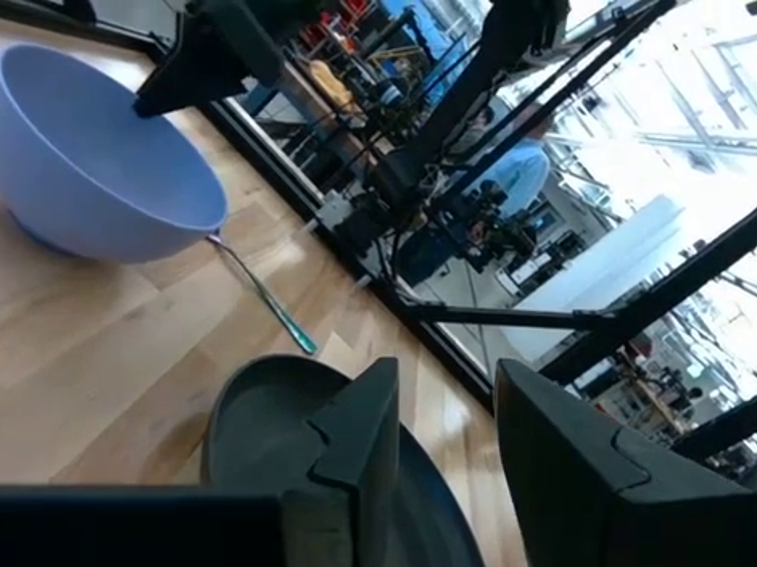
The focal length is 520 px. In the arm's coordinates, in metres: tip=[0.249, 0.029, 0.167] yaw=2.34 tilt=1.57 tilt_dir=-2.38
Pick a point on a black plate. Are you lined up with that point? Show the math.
Black plate: at (281, 387)
Where the gripper would land if it went straight down: below the picture
Gap right in the picture ≈ 0.032 m
Gap up in the picture ≈ 0.242 m
Picture right, in the arm's axes = (cos(yaw), sin(yaw)) = (cos(2.34), sin(2.34)) = (-0.696, 0.718)
Picture up, in the arm's axes = (-sin(yaw), cos(yaw)) = (-0.718, -0.696)
Move = gap right × picture right + gap up × picture up = 0.032 × (-0.696, 0.718) + 0.242 × (-0.718, -0.696) = (-0.196, -0.145) m
Goal = tip + move = (0.249, 0.029) + (-0.196, -0.145) = (0.053, -0.116) m
Distance to move = √((-0.196)² + (-0.145)²) = 0.244 m
Lined up (within 0.02 m)? 0.244 ≥ 0.02, so no
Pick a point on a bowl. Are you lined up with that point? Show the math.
Bowl: at (76, 136)
Where the gripper would land if it went straight down: below the picture
Gap right in the picture ≈ -0.190 m
Gap up in the picture ≈ 0.276 m
Picture right, in the arm's axes = (cos(yaw), sin(yaw)) = (cos(2.34), sin(2.34)) = (-0.696, 0.718)
Picture up, in the arm's axes = (-sin(yaw), cos(yaw)) = (-0.718, -0.696)
Move = gap right × picture right + gap up × picture up = -0.190 × (-0.696, 0.718) + 0.276 × (-0.718, -0.696) = (-0.066, -0.329) m
Goal = tip + move = (0.249, 0.029) + (-0.066, -0.329) = (0.183, -0.300) m
Distance to move = √((-0.066)² + (-0.329)²) = 0.336 m
Lined up (within 0.02 m)? 0.336 ≥ 0.02, so no
